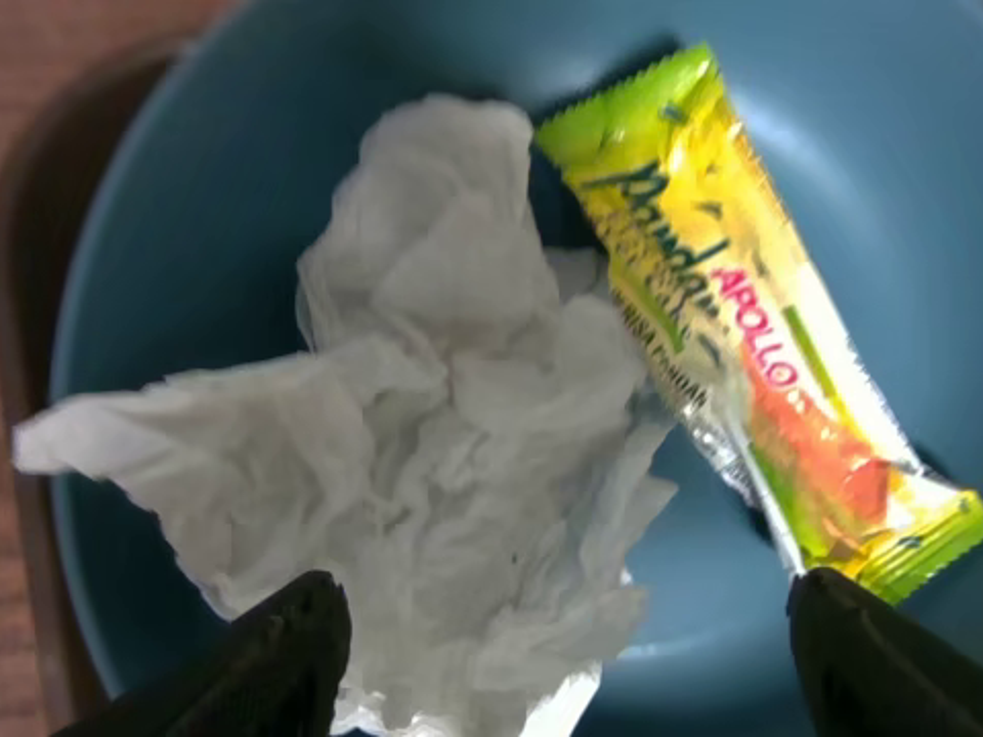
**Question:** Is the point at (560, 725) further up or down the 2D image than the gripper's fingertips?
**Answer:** Down.

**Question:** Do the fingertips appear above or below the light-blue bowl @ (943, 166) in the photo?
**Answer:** Below.

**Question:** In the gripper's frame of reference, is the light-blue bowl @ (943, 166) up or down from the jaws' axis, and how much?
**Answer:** Up by 4.7 centimetres.

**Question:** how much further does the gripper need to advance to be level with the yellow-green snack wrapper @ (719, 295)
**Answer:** Approx. 6.4 centimetres.

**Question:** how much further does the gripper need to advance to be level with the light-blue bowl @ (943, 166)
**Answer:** Approx. 8.6 centimetres.

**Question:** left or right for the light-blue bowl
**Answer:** Right.

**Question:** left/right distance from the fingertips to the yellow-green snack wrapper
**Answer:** Right by 3.4 centimetres.

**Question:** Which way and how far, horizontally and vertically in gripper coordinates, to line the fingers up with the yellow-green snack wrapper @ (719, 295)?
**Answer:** Right by 3.4 centimetres / up by 2.4 centimetres.

